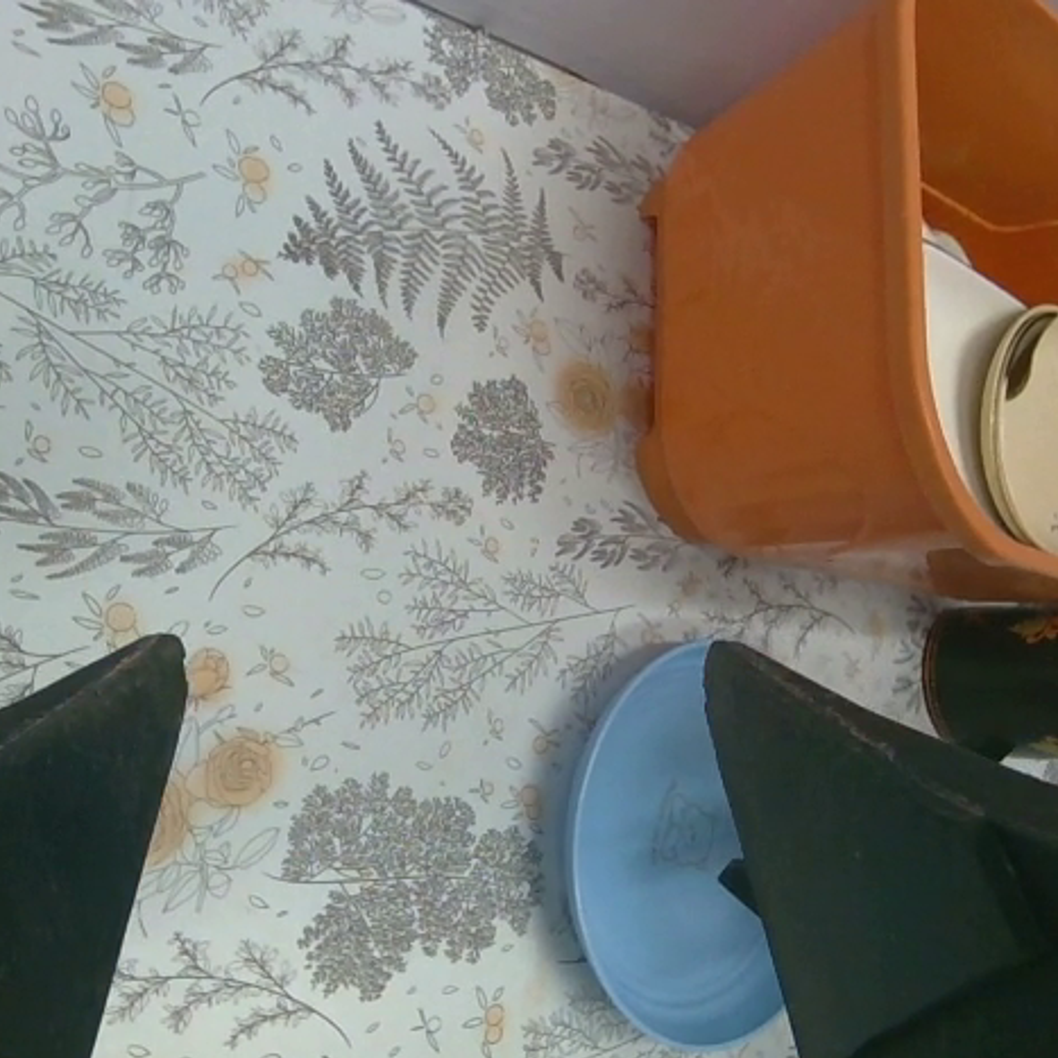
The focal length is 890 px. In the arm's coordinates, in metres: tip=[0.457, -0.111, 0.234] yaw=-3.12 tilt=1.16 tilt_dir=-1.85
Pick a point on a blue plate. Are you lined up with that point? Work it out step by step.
Blue plate: at (678, 952)
Where the gripper would land if it went straight down: (121, 689)
Error right in the picture ~ 0.279 m
Error up in the picture ~ -0.125 m
Picture right, in the arm's axes = (cos(yaw), sin(yaw)) = (cos(-3.12), sin(-3.12)) = (-1.000, -0.022)
Picture up, in the arm's axes = (-sin(yaw), cos(yaw)) = (0.022, -1.000)
Move = error right * picture right + error up * picture up = 0.279 * (-1.000, -0.022) + (-0.125) * (0.022, -1.000) = (-0.282, 0.119) m
Goal = tip + move = (0.457, -0.111) + (-0.282, 0.119) = (0.175, 0.008) m
Length of the move = sqrt((-0.282)**2 + 0.119**2) = 0.306 m
Lined up (within 0.02 m)? 0.306 >= 0.02, so no
